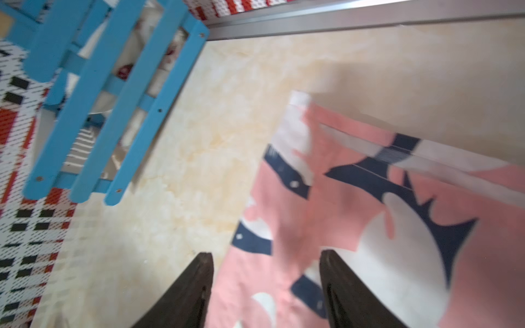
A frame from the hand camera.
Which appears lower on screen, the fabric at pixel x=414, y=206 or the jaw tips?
the jaw tips
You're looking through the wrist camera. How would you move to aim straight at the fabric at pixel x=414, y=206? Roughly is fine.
right: 4 inches and up: 0 inches
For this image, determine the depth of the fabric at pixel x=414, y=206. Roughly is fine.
approximately 5 inches
